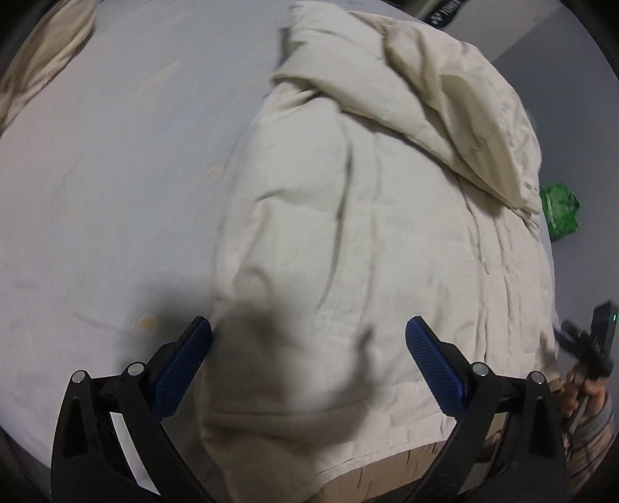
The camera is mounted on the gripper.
Prompt: Of the point at (172, 402) and the point at (279, 113), which has the smaller depth?
Response: The point at (172, 402) is closer to the camera.

Prompt: Let me know whether the point at (293, 56) is farther from the camera than 6 centimetres.
Response: Yes.

Prompt: Range to the point at (405, 428) in centimetres?
Response: The point at (405, 428) sits about 12.0 centimetres away.

